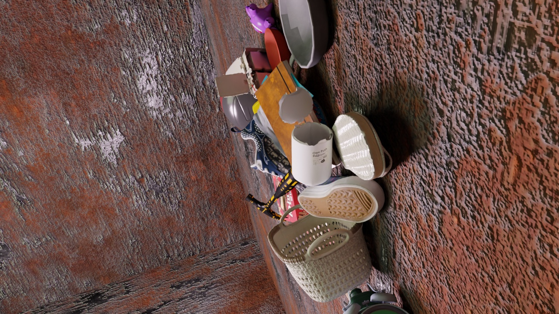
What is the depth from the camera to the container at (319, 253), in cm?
85.8
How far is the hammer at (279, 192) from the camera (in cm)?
96.4
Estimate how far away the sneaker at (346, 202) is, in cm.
75.9
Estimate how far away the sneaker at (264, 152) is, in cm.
98.0
